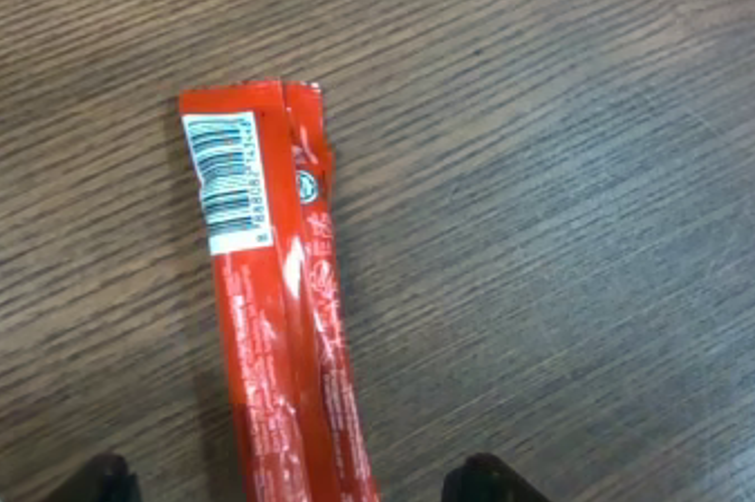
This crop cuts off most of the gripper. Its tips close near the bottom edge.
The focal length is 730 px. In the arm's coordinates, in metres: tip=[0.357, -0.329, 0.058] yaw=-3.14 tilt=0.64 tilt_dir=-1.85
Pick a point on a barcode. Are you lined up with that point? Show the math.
Barcode: at (222, 142)
Going straight down, the gripper lands at: (240, 437)
Gap right in the image ≈ -0.005 m
Gap up in the image ≈ 0.063 m
Image right, in the arm's axes = (cos(yaw), sin(yaw)) = (cos(-3.14), sin(-3.14)) = (-1.000, -0.002)
Image up, in the arm's axes = (-sin(yaw), cos(yaw)) = (0.002, -1.000)
Move = gap right * image right + gap up * image up = -0.005 * (-1.000, -0.002) + 0.063 * (0.002, -1.000) = (0.005, -0.063) m
Target = tip + move = (0.357, -0.329) + (0.005, -0.063) = (0.362, -0.392) m
Distance to move = sqrt(0.005^2 + (-0.063)^2) = 0.063 m
Lined up (within 0.02 m)? 0.063 >= 0.02, so no
